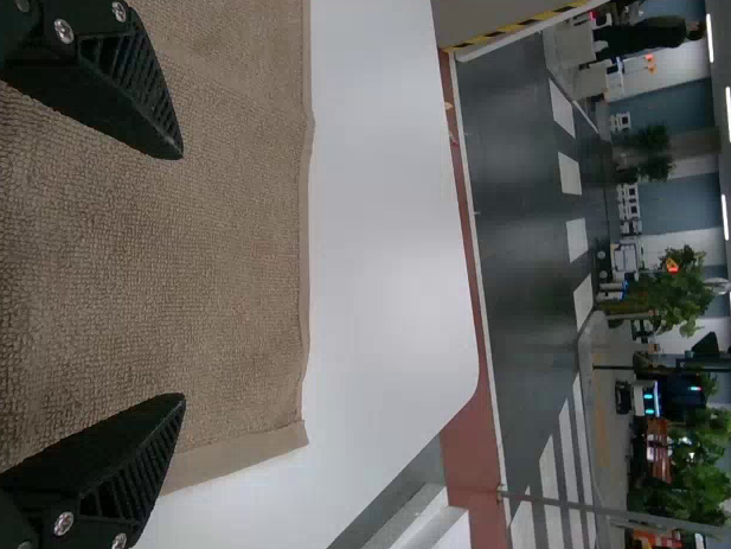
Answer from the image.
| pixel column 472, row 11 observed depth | 2329mm |
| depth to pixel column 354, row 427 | 331mm |
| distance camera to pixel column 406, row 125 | 443mm |
